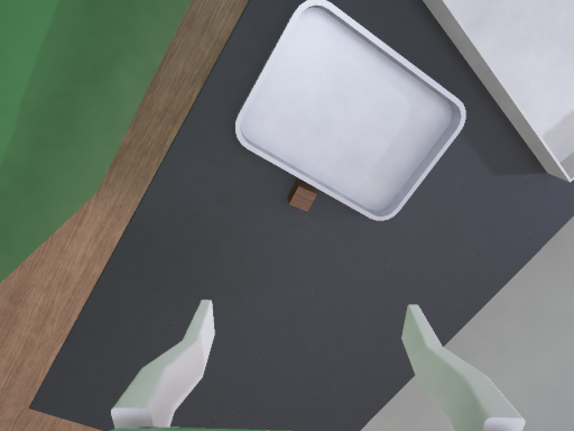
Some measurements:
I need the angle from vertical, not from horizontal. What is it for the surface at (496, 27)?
90°
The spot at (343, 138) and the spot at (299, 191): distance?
94 mm
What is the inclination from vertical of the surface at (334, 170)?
90°
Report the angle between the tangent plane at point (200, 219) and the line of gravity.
90°
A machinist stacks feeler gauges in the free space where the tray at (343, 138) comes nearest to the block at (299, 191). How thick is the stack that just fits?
7 mm
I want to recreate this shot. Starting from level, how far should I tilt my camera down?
65°
